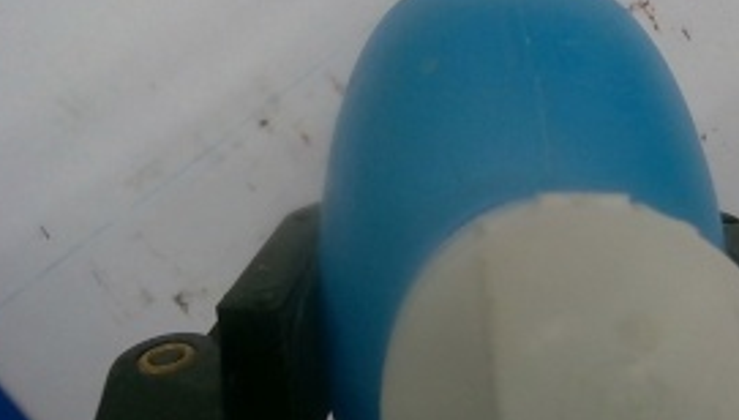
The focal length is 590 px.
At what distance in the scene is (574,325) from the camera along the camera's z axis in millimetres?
51

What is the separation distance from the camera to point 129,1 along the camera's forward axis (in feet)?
0.778

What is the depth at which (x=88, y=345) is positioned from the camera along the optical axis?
247mm

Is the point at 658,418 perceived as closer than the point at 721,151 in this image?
Yes

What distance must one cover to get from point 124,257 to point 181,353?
18.3 centimetres

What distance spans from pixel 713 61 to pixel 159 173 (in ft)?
0.725

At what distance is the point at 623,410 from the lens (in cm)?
4.7

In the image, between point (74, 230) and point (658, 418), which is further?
point (74, 230)

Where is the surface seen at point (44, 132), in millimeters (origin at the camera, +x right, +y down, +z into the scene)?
(-122, -30, 243)

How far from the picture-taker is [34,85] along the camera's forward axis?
0.796 feet

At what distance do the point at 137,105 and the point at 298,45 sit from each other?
0.066 metres

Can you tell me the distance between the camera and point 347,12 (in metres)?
0.229

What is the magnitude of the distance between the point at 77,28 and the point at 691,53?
9.33 inches

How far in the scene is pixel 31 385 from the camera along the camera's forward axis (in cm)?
25.0

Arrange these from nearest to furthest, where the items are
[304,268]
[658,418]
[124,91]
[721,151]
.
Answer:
[658,418], [304,268], [721,151], [124,91]

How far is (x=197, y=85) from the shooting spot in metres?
0.237

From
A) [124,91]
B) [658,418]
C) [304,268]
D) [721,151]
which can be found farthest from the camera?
[124,91]

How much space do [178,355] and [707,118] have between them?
21.9 cm

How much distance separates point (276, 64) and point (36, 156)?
0.323 feet

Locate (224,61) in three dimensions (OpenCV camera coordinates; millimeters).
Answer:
(-54, -57, 235)

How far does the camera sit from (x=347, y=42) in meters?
0.230

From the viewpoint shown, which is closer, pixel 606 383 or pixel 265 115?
pixel 606 383

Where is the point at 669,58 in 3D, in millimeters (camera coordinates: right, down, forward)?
(118, -60, 219)
